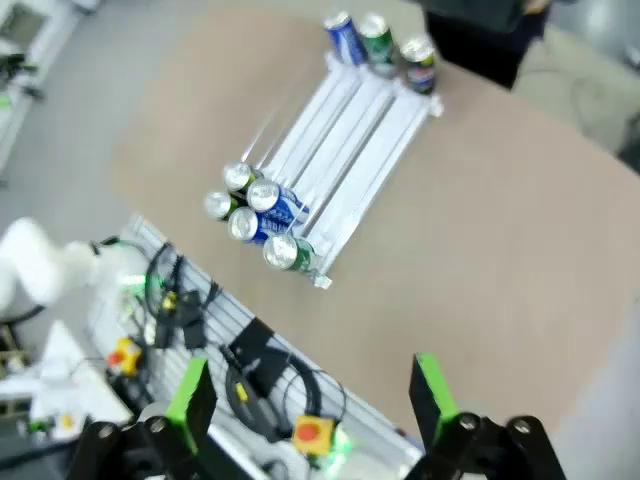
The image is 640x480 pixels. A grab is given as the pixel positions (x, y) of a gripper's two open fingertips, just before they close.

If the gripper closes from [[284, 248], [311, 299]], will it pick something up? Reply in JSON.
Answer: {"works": false, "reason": "finger_hits_object"}

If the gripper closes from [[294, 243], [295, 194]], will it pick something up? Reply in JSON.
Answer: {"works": false, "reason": "finger_hits_object"}

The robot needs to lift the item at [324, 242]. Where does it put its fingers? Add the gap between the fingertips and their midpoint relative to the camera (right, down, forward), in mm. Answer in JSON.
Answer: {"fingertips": [[282, 277], [289, 228]], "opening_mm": 74, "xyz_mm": [-52, 6, 532]}

